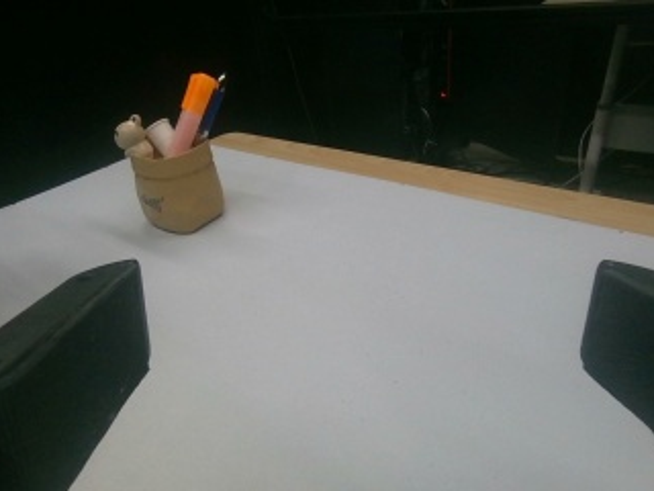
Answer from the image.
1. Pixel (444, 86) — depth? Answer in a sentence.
It's 205.0 cm away.
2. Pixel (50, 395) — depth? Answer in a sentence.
It's 6.1 cm away.
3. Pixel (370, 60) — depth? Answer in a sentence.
It's 157.7 cm away.
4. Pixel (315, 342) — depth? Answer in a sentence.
It's 28.3 cm away.
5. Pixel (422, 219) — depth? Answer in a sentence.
It's 40.4 cm away.
